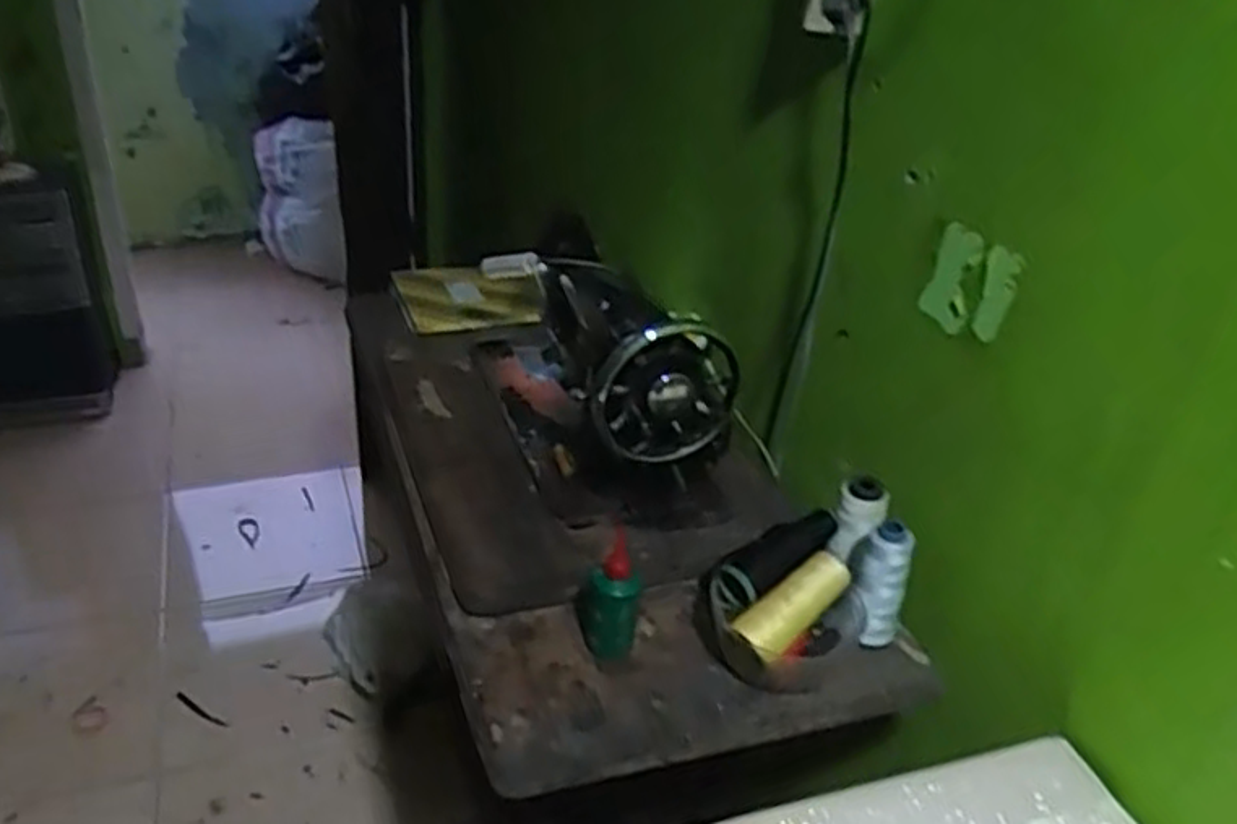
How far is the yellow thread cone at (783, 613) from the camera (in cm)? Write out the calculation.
Opposite edges: (836, 556), (750, 648)
Physical span ~ 10.3 cm
Span in pixels = sqrt((836 - 750)**2 + (648 - 556)**2) = 126 px
Focal length ~ 960 px
Depth = focal length * physical span / span in pixels = 960 * 10.3 / 126 = 78.5 cm
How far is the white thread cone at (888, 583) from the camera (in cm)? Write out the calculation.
Opposite edges: (892, 518), (868, 648)
Physical span ~ 11.0 cm
Span in pixels = sqrt((892 - 868)**2 + (648 - 518)**2) = 132 px
Depth = focal length * physical span / span in pixels = 960 * 11.0 / 132 = 80.0 cm
